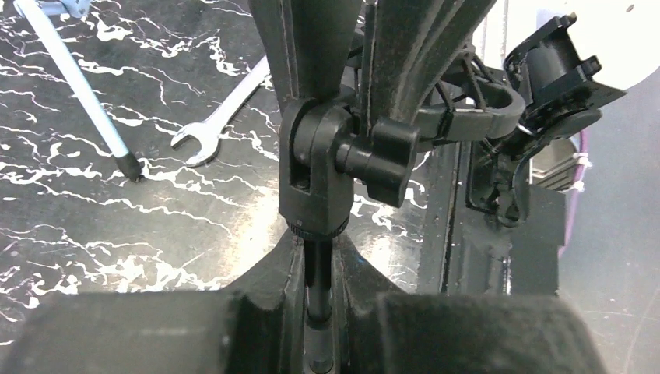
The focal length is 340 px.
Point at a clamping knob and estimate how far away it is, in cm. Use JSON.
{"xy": [374, 159], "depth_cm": 7.9}
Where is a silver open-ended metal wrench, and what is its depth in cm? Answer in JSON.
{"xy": [205, 130], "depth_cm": 36.6}
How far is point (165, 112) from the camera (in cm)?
37.7
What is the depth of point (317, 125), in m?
0.08
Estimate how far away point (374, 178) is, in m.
0.08
